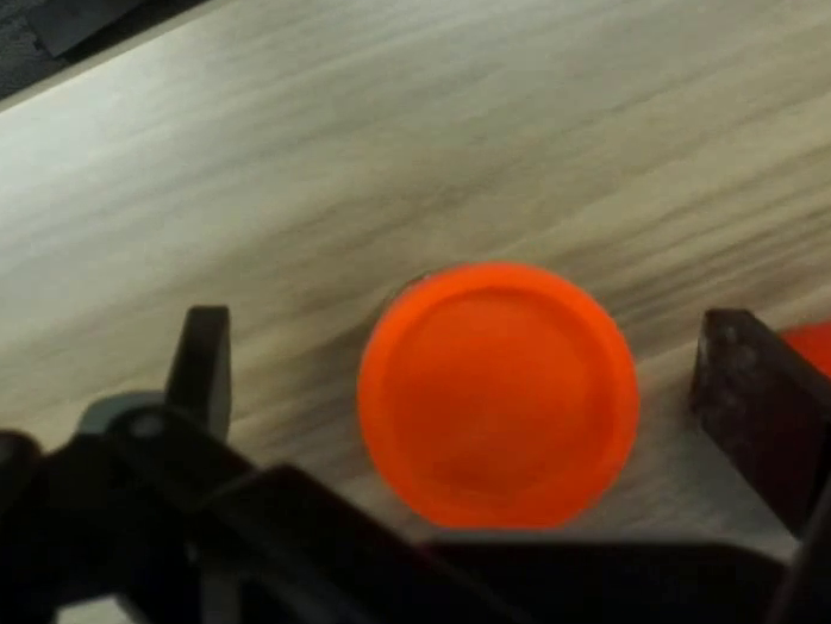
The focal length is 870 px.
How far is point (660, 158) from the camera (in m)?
0.210
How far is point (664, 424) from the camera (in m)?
0.216
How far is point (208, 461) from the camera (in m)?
0.106
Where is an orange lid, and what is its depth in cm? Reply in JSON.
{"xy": [495, 405], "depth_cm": 16.3}
